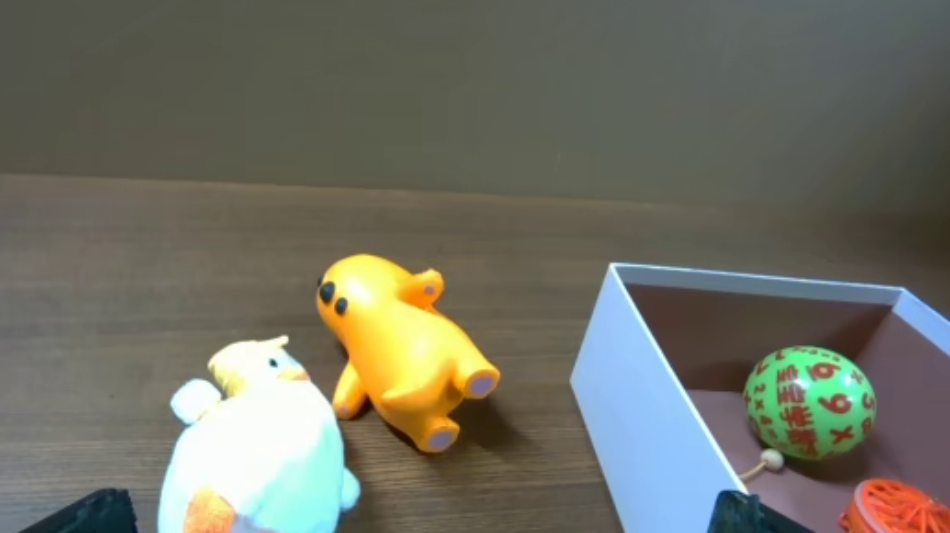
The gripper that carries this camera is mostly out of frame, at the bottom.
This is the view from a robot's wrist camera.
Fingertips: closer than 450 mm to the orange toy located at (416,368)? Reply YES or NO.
YES

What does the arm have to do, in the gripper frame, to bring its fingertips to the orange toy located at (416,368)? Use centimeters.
left: 0.4 cm, down: 9.0 cm, forward: 19.1 cm

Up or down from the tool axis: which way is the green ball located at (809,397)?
down

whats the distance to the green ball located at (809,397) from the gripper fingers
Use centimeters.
about 31.1 cm

